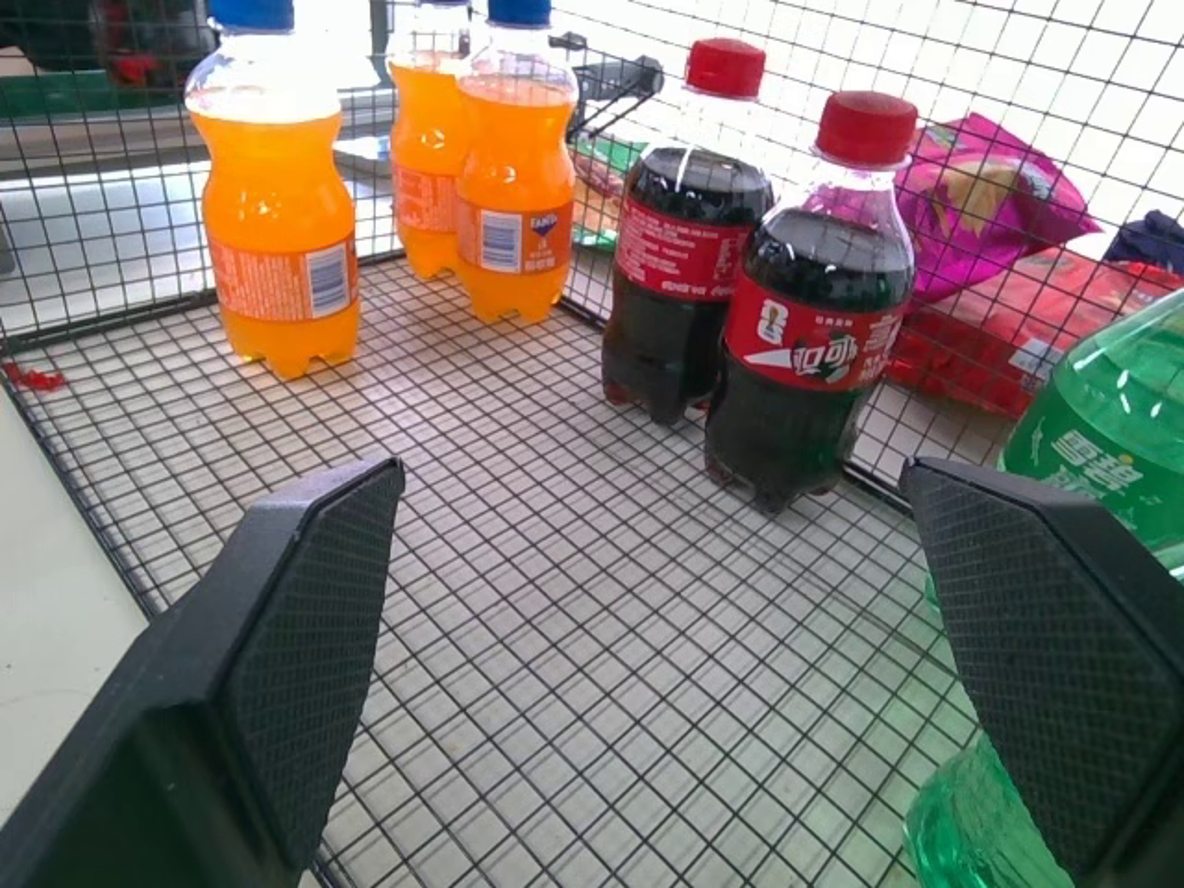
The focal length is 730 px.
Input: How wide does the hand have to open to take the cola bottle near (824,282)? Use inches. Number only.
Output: 2.3
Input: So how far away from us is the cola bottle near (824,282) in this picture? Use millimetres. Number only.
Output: 249
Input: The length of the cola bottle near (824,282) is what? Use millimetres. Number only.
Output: 160
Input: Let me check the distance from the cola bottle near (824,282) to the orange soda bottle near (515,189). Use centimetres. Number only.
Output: 17.8
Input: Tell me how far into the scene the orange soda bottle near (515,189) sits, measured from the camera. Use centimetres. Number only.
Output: 36.4
